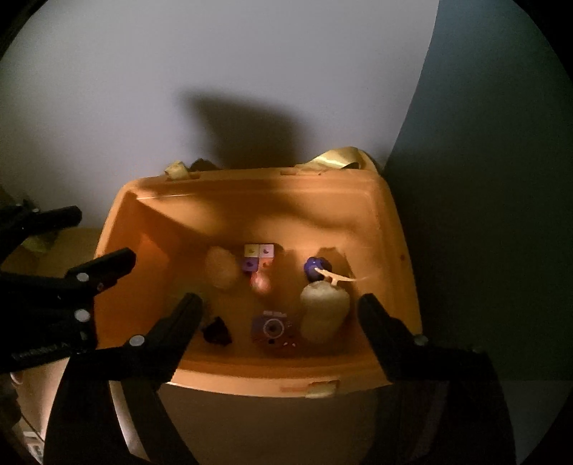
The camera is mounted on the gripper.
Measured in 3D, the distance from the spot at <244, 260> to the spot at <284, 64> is 20.9cm.
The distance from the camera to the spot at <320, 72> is 12.8cm.
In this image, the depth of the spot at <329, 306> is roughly 20.0cm.
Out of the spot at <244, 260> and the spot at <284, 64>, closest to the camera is the spot at <284, 64>.
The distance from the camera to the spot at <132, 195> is 18.7cm.
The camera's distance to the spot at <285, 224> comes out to 22.4cm.
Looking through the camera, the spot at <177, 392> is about 20.9cm away.
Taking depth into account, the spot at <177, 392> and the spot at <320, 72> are 37.2cm apart.
